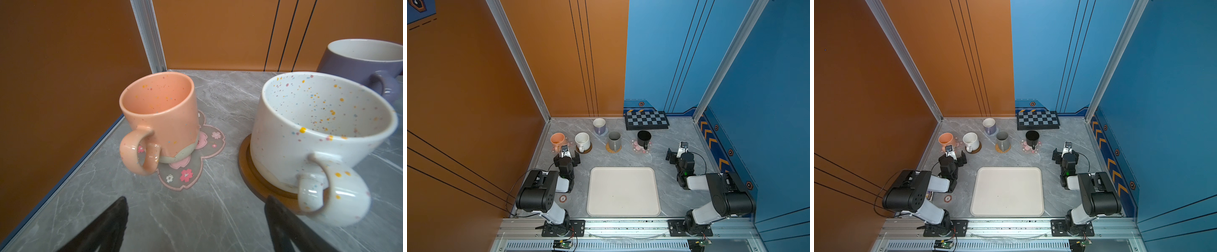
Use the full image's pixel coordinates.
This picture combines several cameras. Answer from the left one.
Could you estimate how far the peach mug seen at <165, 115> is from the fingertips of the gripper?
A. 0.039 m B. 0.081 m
B.
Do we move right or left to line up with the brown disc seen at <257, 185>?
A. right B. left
A.
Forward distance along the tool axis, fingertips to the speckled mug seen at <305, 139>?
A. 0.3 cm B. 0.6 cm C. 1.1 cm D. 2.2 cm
D.
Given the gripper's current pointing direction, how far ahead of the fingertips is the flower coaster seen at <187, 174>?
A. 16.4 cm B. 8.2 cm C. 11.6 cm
B.
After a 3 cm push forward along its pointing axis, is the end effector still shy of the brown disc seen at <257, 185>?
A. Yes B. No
A.
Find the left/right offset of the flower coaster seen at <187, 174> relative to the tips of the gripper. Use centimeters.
1.0 cm left
